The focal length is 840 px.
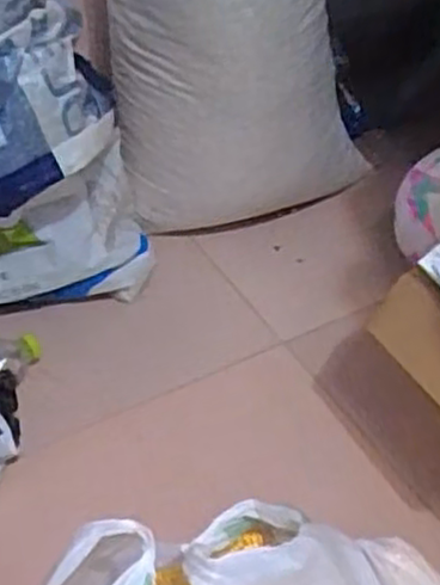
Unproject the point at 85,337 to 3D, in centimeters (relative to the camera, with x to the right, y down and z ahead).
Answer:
(-17.6, 5.8, 109.2)

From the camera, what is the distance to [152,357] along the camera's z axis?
3.488 feet

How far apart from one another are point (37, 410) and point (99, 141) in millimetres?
328

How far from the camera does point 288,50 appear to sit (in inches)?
40.05

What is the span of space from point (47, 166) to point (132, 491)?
37.2cm

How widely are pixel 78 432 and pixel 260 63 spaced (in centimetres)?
49.2

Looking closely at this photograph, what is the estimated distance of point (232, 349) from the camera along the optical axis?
106.6 cm

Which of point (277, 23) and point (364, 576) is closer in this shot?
point (364, 576)

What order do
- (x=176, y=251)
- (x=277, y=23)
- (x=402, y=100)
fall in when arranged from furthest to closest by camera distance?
(x=402, y=100) > (x=176, y=251) > (x=277, y=23)

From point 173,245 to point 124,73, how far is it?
0.261 meters

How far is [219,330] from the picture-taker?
1.094m

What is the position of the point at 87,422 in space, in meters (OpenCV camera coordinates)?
(-0.157, 0.153, 0.993)

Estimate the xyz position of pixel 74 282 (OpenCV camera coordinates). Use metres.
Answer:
(-0.188, -0.014, 1.077)

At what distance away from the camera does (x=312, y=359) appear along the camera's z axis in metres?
1.064

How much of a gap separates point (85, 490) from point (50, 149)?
0.379 m

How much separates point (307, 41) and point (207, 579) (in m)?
0.659

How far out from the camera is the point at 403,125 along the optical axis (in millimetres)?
1375

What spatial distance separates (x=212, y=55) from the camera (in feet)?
3.252

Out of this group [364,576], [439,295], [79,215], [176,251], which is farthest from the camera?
[176,251]

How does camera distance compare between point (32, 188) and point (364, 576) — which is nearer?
point (364, 576)

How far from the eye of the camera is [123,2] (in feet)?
3.375

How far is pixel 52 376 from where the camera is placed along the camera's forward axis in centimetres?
104.2

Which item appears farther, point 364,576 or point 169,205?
point 169,205
